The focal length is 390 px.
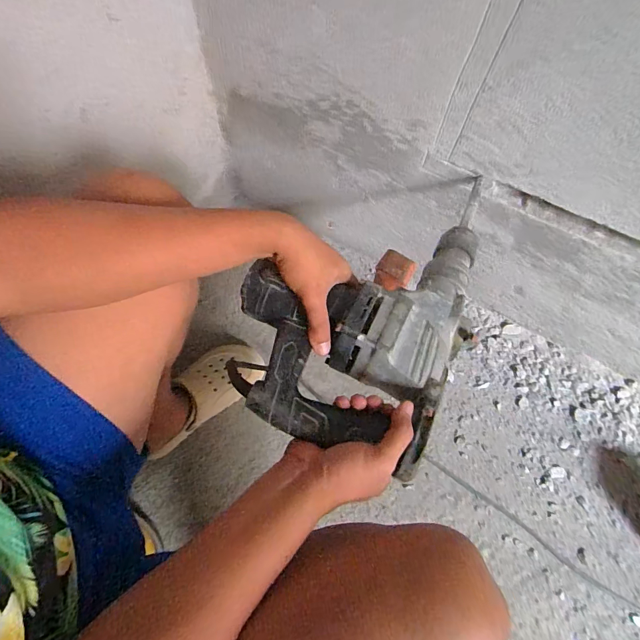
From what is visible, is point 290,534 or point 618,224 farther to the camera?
point 618,224

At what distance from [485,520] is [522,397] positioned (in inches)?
9.66

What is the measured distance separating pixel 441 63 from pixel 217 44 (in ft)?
1.232

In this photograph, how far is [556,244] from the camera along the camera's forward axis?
0.623m

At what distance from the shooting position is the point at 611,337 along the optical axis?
2.359ft

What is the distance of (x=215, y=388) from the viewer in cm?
71.1

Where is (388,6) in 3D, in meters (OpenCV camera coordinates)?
(0.084, -0.384, 0.472)

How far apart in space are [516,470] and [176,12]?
3.105ft

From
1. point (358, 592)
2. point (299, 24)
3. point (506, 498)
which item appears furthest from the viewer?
point (506, 498)

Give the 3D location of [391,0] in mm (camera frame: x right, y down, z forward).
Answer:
(86, -386, 466)

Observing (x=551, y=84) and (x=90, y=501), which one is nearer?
(x=90, y=501)

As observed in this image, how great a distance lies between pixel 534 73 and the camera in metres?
0.447

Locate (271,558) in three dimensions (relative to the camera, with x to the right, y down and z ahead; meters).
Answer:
(-0.038, 0.188, 0.304)

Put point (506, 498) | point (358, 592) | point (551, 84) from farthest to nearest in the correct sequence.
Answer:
point (506, 498) → point (551, 84) → point (358, 592)

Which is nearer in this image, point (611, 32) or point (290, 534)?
point (290, 534)

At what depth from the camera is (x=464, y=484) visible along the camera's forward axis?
0.707 m

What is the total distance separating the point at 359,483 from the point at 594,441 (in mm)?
640

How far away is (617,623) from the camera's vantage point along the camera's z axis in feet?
2.014

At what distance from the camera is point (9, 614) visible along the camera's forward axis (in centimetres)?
24.9

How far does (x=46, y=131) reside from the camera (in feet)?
1.548

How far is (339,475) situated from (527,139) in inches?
19.28

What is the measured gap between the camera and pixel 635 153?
1.505 ft
